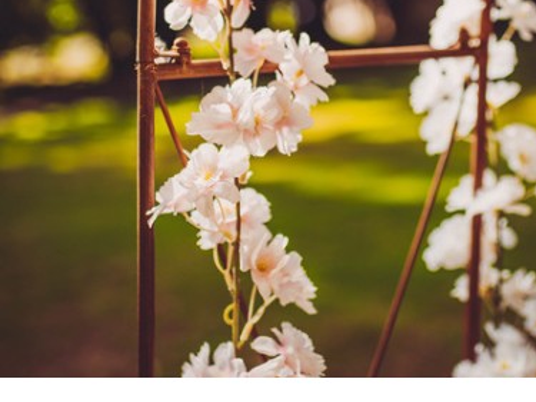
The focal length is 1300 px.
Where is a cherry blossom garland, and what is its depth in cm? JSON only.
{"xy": [240, 53], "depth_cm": 121.7}
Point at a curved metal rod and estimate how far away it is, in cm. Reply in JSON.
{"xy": [149, 62], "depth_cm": 119.3}
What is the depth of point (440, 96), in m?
1.551
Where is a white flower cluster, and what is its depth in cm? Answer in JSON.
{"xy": [448, 87], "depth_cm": 154.1}
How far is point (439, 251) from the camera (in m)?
1.572
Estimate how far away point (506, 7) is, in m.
1.522
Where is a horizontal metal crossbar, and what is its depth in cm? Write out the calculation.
Location: (336, 60)
Edges: (156, 69), (476, 49)
Size in the image = √((476 − 156)² + (69 − 49)²) = 321 px
Actual size ≈ 32.7 cm
Distance = focal length × actual size / size in the image = 1300 × 32.7 / 321 = 132.4 cm
